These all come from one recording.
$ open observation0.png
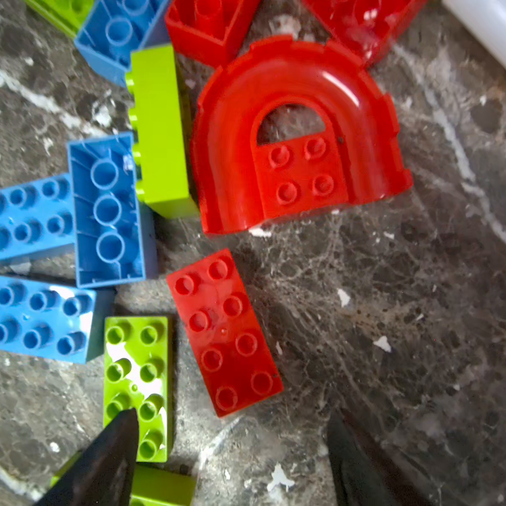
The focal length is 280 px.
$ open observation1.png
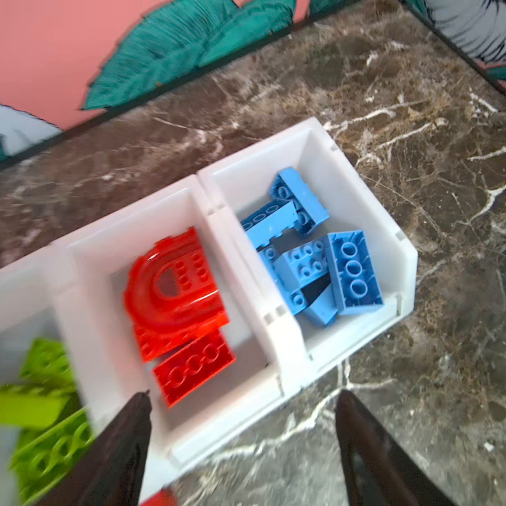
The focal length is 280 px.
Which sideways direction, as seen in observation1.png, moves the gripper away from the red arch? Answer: Right
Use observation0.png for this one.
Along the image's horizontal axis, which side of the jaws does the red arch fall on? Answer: Right
